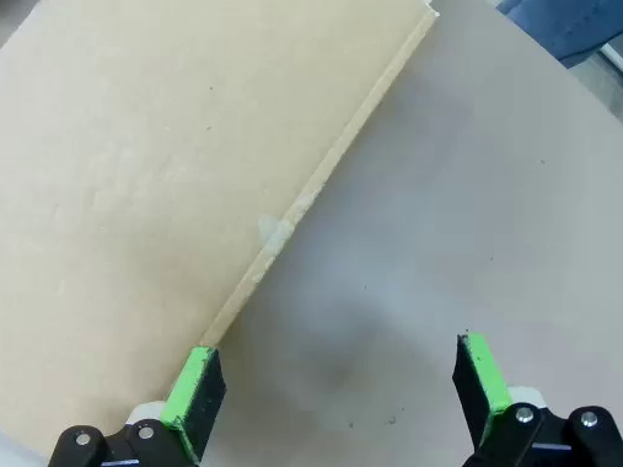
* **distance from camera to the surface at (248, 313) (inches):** 9.7
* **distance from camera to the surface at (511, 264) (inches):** 9.8
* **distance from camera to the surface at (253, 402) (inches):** 9.2
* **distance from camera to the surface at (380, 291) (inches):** 9.6
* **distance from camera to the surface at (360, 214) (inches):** 9.9
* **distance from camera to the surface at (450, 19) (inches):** 10.9
